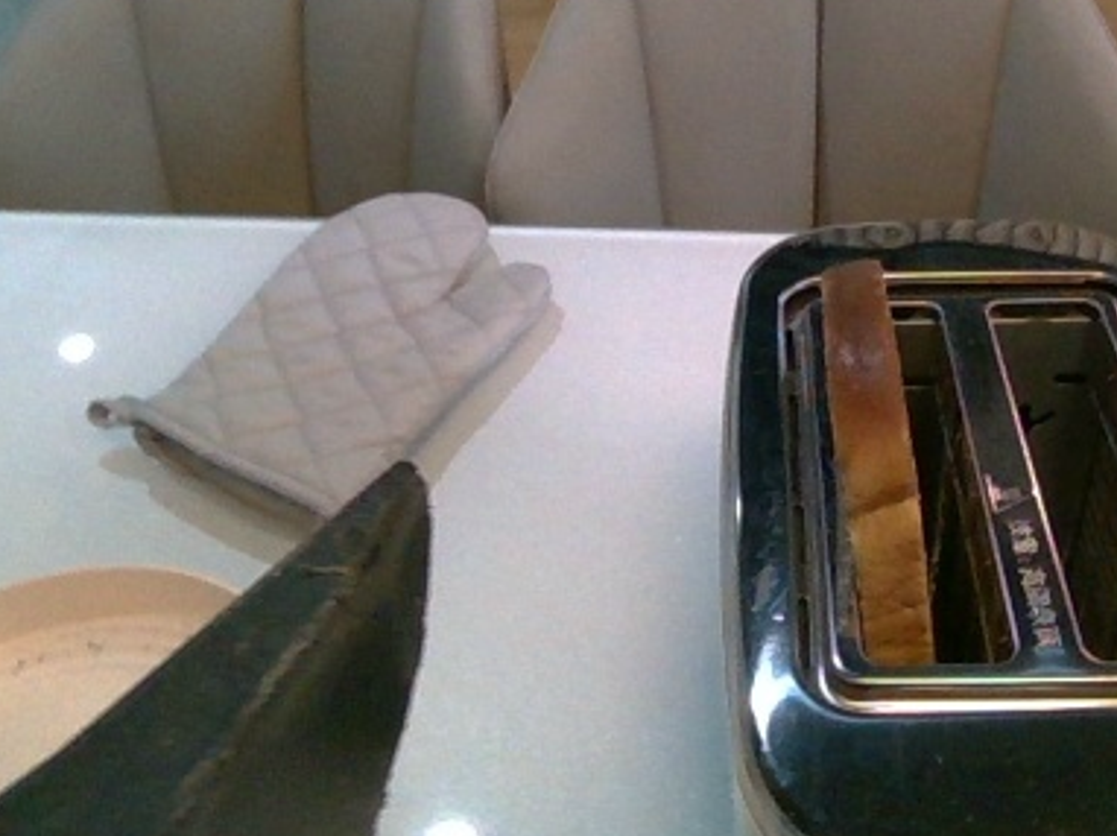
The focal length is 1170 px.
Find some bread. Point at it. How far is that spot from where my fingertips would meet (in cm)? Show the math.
Where the fingertips would meet: pixel (822, 511), depth ≈ 10.0 cm
Bread: pixel (872, 466), depth ≈ 30.5 cm
Forward = object depth − fingertip depth = 30.5 − 10.0 = 20.5 cm
Right of the fingertips ≈ 2.9 cm
Down from the fingertips ≈ 3.4 cm
Straight-line distance = √(forward² + right² + down²) = √(20.5² + 2.9² + 3.4²) = 21.0 cm
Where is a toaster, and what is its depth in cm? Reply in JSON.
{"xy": [1010, 764], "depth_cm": 25.0}
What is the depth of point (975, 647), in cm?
31.3
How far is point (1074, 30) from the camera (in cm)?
85.7
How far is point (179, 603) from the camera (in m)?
0.492
